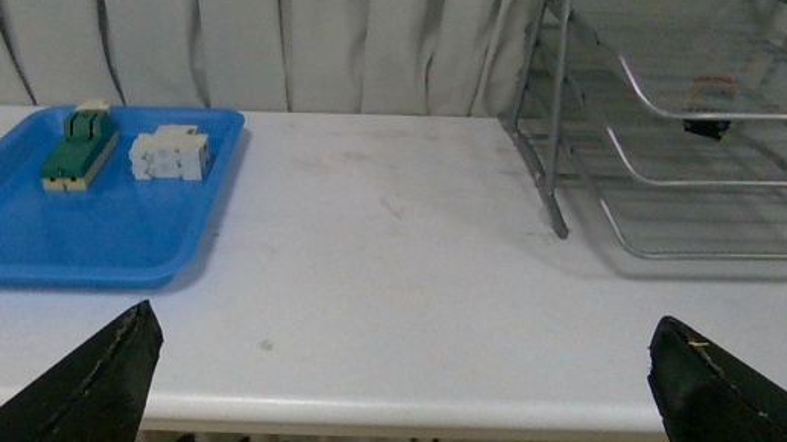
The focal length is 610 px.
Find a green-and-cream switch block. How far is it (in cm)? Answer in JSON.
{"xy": [76, 148], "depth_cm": 65.7}
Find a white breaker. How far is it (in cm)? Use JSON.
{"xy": [169, 153], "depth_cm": 63.8}
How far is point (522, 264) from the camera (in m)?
0.540
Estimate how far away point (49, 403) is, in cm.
7.4
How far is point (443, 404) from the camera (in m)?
0.409
